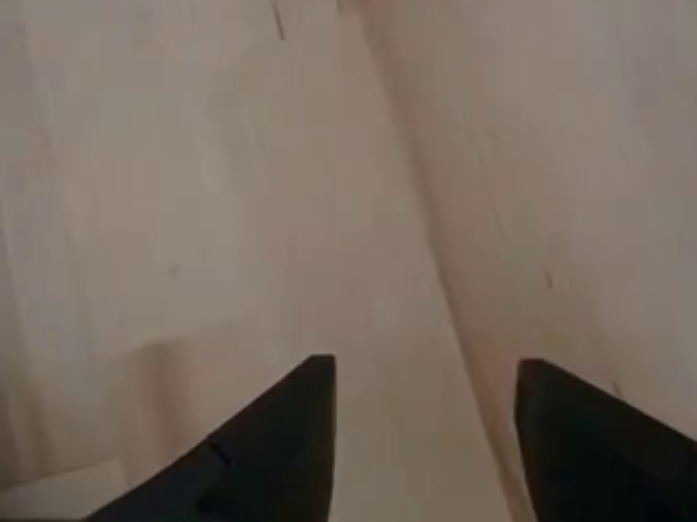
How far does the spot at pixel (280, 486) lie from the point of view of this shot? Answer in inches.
approximately 3 inches
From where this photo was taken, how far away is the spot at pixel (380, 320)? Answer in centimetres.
approximately 16 centimetres
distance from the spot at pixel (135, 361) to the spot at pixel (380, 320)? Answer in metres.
approximately 0.07 metres
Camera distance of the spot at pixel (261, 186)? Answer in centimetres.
approximately 18 centimetres
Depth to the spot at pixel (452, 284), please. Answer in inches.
approximately 6 inches
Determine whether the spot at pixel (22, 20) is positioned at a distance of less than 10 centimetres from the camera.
no
